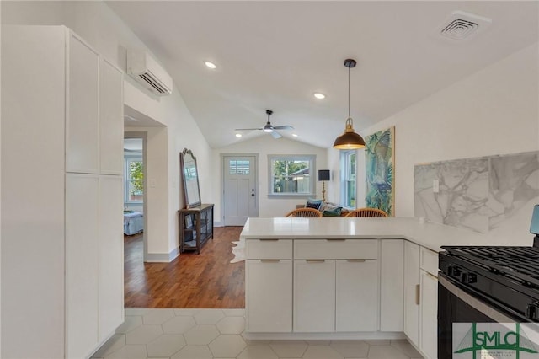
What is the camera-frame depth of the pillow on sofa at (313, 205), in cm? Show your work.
Edge pixels: (306, 202), (322, 206)
True size across the view ≈ 36.8 cm
Size in the image = sqrt((322 - 306)^2 + (206 - 202)^2) = 16 px
Focal length ≈ 250 px
Depth = focal length * true size / size in the image = 250 * 36.8 / 16 = 575.0 cm
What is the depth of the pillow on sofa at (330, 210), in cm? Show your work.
Edge pixels: (321, 209), (342, 209)
True size across the view ≈ 34.7 cm
Size in the image = 342 - 321 = 21 px
Depth = focal length * true size / size in the image = 250 * 34.7 / 21 = 413.1 cm
